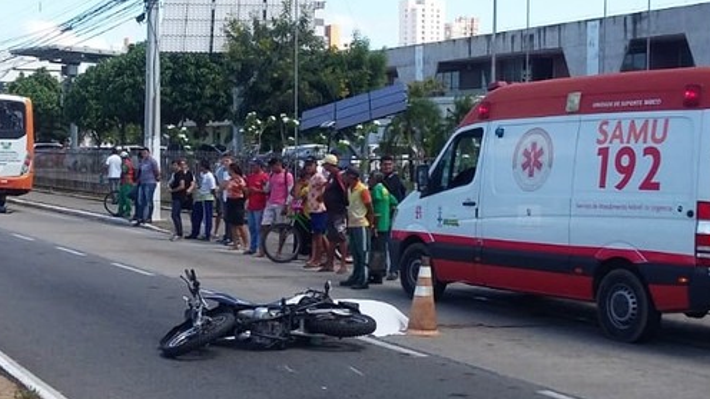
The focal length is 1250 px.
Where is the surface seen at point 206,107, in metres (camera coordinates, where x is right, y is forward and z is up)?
(-6.74, 56.44, 4.17)

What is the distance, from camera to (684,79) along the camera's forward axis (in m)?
11.9

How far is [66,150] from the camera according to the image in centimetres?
4751

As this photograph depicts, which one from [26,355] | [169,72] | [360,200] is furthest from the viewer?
[169,72]

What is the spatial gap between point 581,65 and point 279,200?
93.0 ft

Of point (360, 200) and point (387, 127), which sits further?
point (387, 127)

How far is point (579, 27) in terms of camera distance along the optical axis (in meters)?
47.9

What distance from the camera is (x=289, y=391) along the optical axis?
9.82 m

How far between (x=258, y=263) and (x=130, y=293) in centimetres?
552

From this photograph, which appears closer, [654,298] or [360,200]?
[654,298]

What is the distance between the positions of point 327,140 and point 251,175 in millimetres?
15766

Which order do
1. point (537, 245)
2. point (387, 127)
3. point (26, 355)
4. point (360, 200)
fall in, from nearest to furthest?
point (26, 355)
point (537, 245)
point (360, 200)
point (387, 127)

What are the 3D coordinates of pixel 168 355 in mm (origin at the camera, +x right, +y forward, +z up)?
(-1665, 11076, -1389)

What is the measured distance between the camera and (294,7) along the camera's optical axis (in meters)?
48.8

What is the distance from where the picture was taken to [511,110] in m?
14.1

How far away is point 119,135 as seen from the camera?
6726 centimetres

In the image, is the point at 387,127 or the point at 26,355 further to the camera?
the point at 387,127

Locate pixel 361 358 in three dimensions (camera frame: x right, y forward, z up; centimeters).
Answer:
(6, 1139, -145)

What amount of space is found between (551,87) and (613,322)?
265cm

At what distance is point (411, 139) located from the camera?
31.7m

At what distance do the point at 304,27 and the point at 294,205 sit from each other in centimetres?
2530

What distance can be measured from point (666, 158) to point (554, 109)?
177cm

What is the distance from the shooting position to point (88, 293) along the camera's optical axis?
15686 mm
